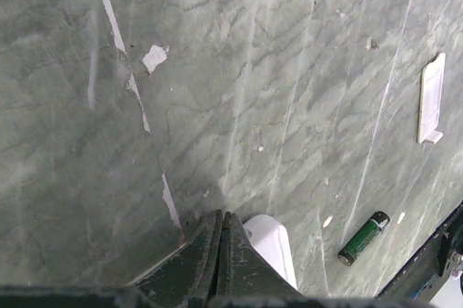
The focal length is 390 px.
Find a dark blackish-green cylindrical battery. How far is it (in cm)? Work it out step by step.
Position in the image: (377, 222)
Edge pixels: (341, 262), (385, 214)
Apparent size = sqrt((385 - 341)**2 + (262 - 214)**2) = 65 px
Physical size ~ 4.2 cm
Distance = focal length * physical size / apparent size = 390 * 4.2 / 65 = 25.2 cm
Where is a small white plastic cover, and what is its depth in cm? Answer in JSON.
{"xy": [433, 72], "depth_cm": 23.3}
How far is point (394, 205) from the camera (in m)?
0.28
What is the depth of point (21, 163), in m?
0.10
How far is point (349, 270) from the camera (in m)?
0.27
